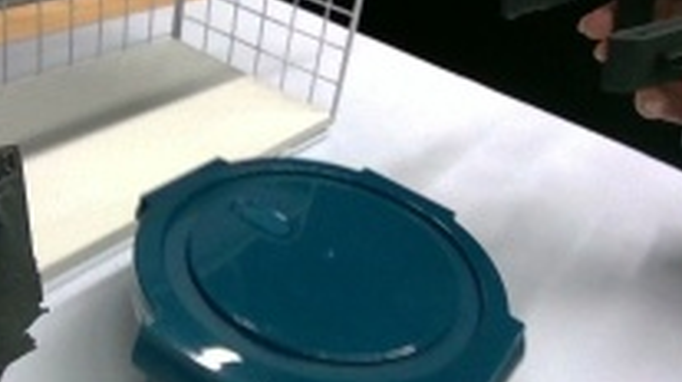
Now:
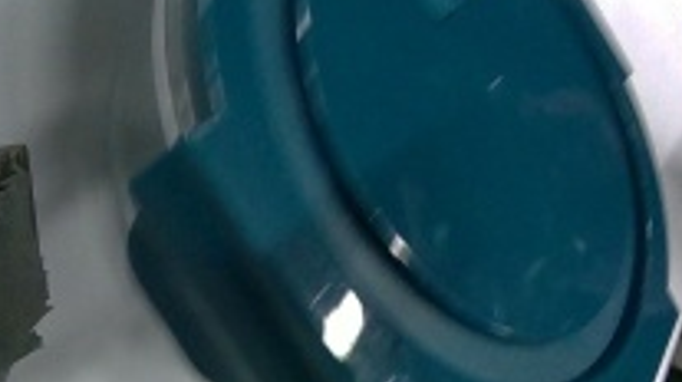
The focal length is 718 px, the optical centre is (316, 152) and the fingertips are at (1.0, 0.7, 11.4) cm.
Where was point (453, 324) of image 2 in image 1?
[324, 364]
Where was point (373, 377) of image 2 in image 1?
out of view
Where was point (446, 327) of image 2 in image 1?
[320, 366]
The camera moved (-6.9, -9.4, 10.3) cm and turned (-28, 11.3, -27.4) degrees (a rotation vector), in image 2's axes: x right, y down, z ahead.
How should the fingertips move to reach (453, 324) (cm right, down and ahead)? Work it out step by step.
Same point in image 1: (324, 364)
Lens distortion: small
Corrected for the turn = (324, 364) rotated by (28, -11.3, 27.4) degrees = (169, -37)
Parallax in y = -37 - 324 = -361 px
Pixels from centre = -37 - 152 = -189 px
Depth = (focal length * move down - pixels from centre * move ahead) / parallax = (718 * (-9.4) - (-189) * 10.3) / (-361) = (-6749.2 - (-1946.7)) / (-361) = -4802.5 / (-361) = 13.3 cm
Right of the camera = (x - centre x) * depth / focal length = (453 - 316) * 13.3 / 718 = 2.5 cm
Down from the camera = (y - centre y) * depth / focal length = (324 - 152) * 13.3 / 718 = 3.2 cm
Offset = (right, down, depth) - fingertips = (2.5, 3.2, 13.3) - (1.0, 0.7, 11.4) = (1.5, 2.5, 1.9) cm
Between the fingers? no
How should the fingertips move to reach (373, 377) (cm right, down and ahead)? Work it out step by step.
Same point in image 1: out of view, so can't triangulate
Estimated depth ~ 10.8 cm
Right of the camera = (x - centre x) * depth / focal length = (373 - 316) * 10.8 / 718 = 0.9 cm
Down from the camera = (y - centre y) * depth / focal length = (377 - 152) * 10.8 / 718 = 3.4 cm
Offset = (right, down, depth) - fingertips = (0.9, 3.4, 10.8) - (1.0, 0.7, 11.4) = (-0.1, 2.7, -0.6) cm
Between the fingers? no
